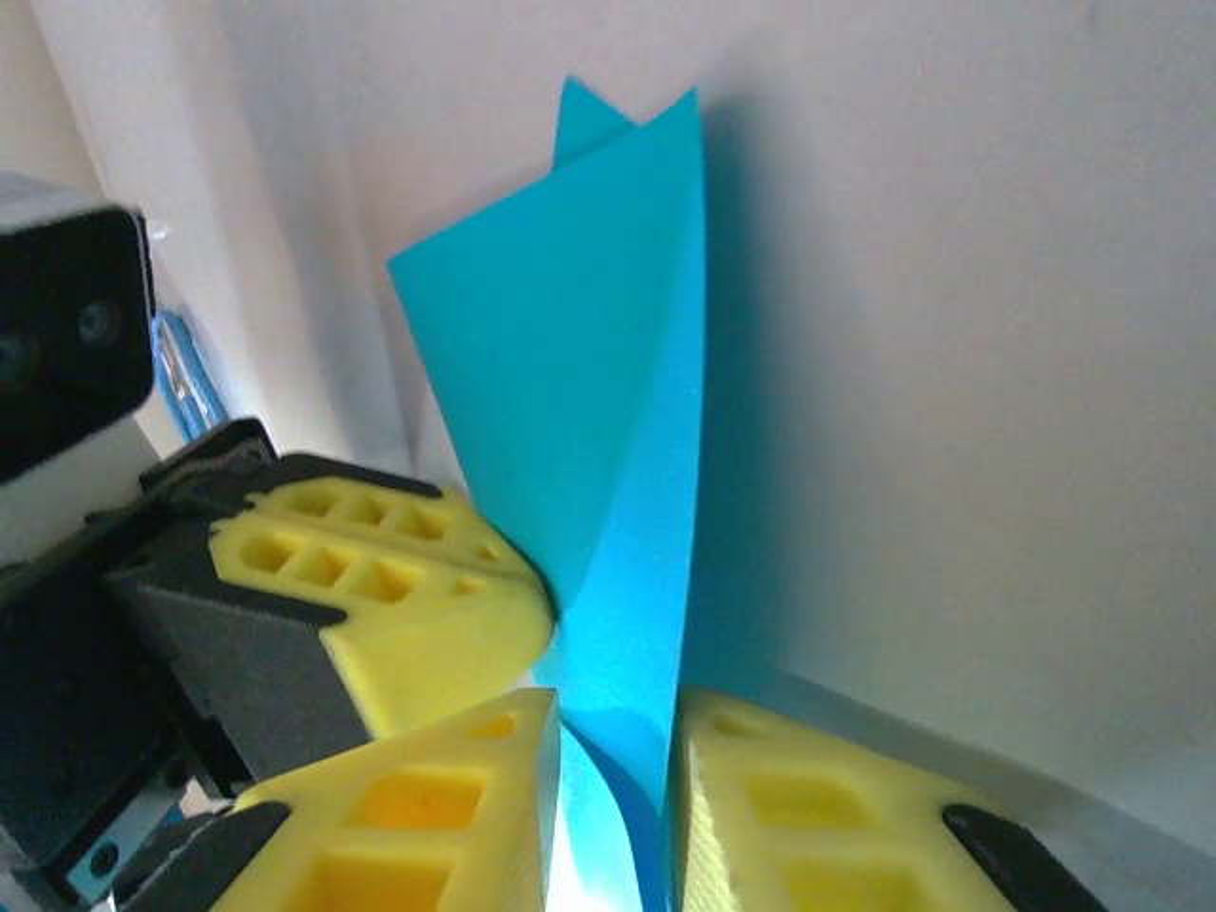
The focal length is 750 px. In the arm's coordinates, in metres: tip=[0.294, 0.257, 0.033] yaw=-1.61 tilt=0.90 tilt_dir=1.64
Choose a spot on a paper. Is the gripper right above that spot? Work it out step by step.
Paper: at (555, 308)
Going straight down, the gripper lands at: (737, 644)
Gap right in the image ~ -0.034 m
Gap up in the image ~ 0.042 m
Image right, in the arm's axes = (cos(yaw), sin(yaw)) = (cos(-1.61), sin(-1.61)) = (-0.039, -0.999)
Image up, in the arm's axes = (-sin(yaw), cos(yaw)) = (0.999, -0.039)
Move = gap right * image right + gap up * image up = -0.034 * (-0.039, -0.999) + 0.042 * (0.999, -0.039) = (0.043, 0.032) m
Goal = tip + move = (0.294, 0.257) + (0.043, 0.032) = (0.337, 0.289) m
Distance to move = sqrt(0.043**2 + 0.032**2) = 0.054 m
Lined up (within 0.02 m)? 0.054 >= 0.02, so no
